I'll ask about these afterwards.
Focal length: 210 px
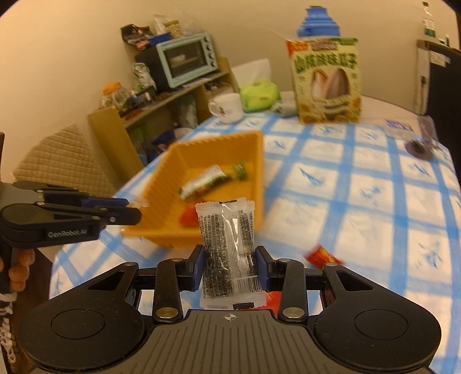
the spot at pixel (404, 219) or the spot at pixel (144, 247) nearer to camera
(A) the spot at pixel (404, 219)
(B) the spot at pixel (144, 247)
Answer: (A) the spot at pixel (404, 219)
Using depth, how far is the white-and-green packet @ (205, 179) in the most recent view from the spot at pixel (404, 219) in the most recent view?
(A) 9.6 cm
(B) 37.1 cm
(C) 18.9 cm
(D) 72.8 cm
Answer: (B) 37.1 cm
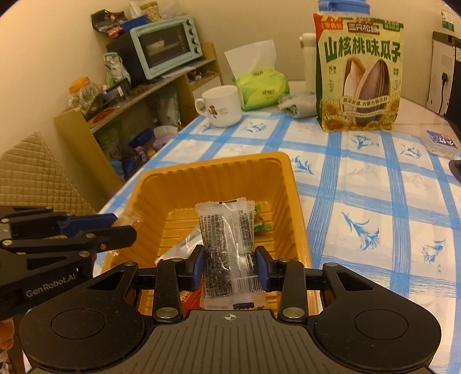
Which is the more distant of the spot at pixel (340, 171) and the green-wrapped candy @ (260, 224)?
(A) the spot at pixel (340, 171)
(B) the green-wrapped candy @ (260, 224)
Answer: (A) the spot at pixel (340, 171)
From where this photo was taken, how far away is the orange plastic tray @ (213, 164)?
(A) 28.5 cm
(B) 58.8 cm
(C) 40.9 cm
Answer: (A) 28.5 cm
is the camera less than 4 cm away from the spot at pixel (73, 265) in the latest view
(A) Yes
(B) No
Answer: (B) No
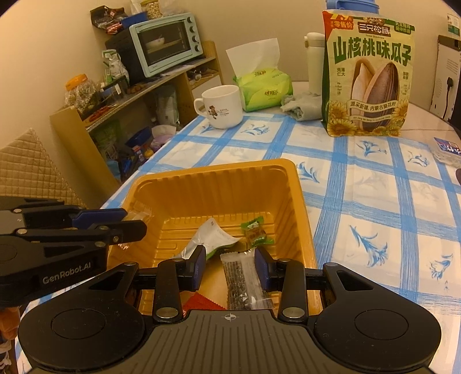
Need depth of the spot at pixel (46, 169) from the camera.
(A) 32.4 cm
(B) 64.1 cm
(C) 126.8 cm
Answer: (B) 64.1 cm
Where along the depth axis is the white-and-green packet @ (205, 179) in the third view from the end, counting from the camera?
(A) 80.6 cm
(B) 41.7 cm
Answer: (B) 41.7 cm
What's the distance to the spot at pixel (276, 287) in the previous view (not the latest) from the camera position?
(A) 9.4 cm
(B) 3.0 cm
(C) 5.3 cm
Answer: (A) 9.4 cm
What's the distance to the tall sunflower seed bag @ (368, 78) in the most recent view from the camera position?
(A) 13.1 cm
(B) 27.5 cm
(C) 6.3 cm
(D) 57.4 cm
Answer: (B) 27.5 cm
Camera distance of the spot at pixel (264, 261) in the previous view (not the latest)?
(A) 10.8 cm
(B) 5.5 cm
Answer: (A) 10.8 cm
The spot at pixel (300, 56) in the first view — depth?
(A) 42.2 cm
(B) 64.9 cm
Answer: (A) 42.2 cm
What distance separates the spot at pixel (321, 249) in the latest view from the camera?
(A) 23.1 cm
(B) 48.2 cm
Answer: (A) 23.1 cm
